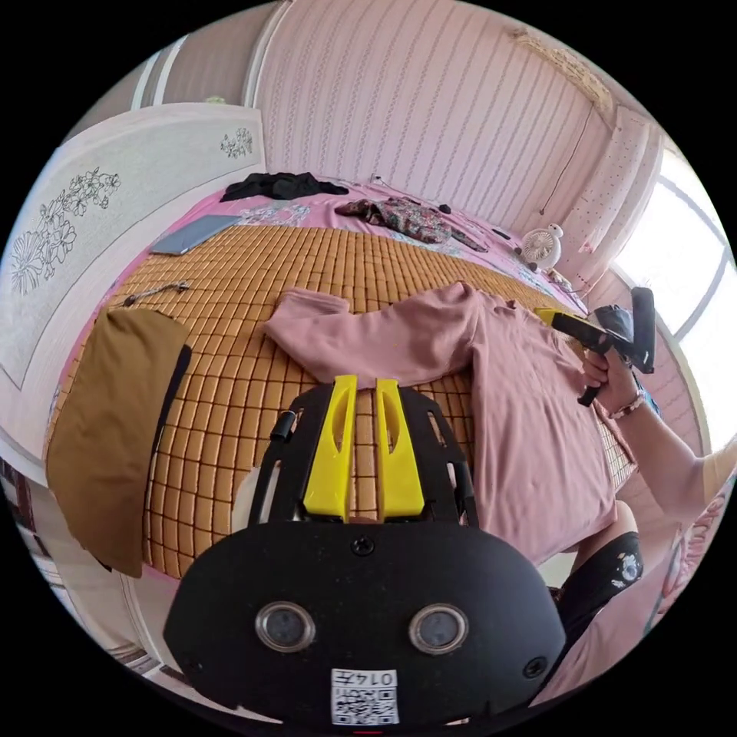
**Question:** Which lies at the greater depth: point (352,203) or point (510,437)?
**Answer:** Point (352,203).

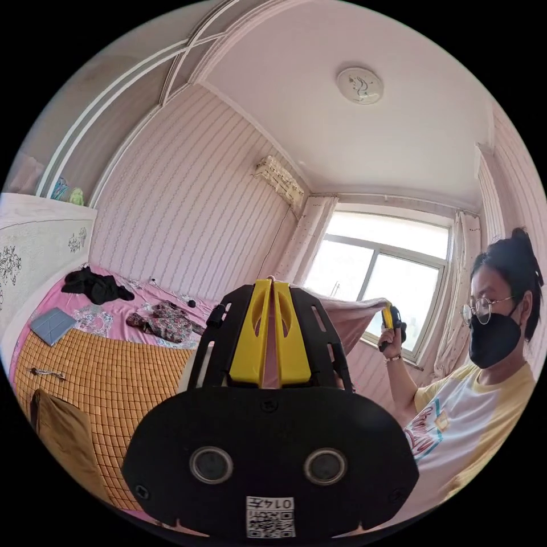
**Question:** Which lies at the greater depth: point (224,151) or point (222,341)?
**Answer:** Point (224,151).

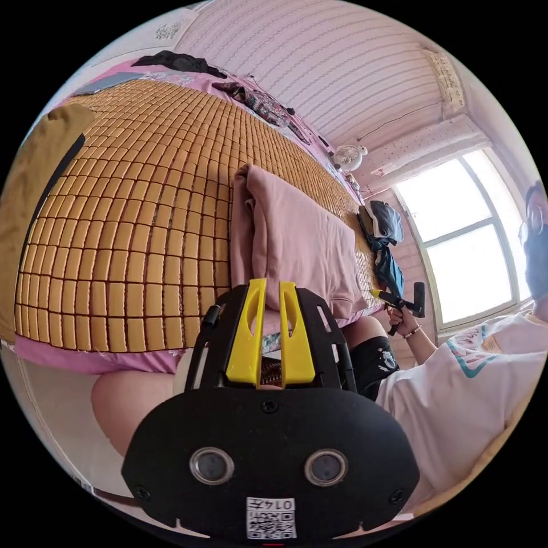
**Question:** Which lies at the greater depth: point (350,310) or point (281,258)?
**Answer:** Point (350,310).

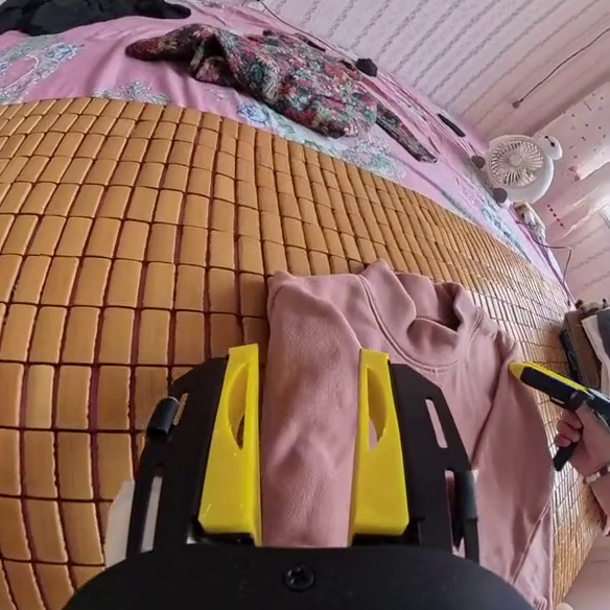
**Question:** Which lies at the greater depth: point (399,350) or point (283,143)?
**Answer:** Point (283,143).

